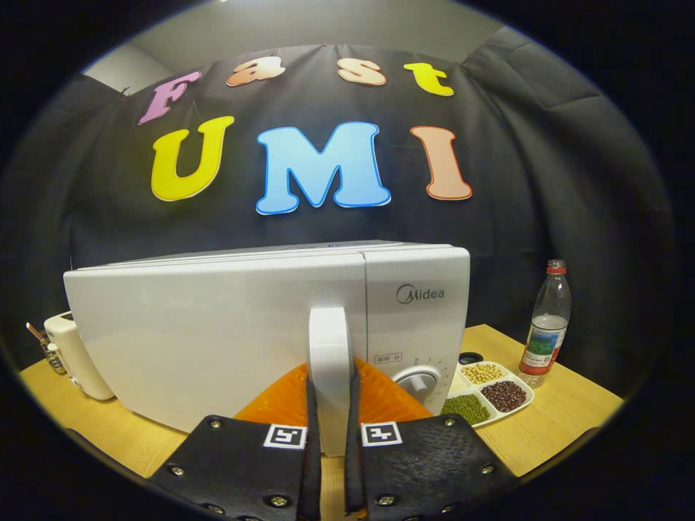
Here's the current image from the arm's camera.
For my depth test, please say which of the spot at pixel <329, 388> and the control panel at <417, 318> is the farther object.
The control panel at <417, 318>
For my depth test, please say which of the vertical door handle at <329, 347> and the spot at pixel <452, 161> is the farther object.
The spot at pixel <452, 161>
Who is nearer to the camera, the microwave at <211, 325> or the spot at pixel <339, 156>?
The microwave at <211, 325>
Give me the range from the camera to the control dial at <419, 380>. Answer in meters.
0.127 m
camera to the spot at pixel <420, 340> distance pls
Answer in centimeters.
12.8 cm
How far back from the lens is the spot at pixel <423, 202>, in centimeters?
58.4 cm
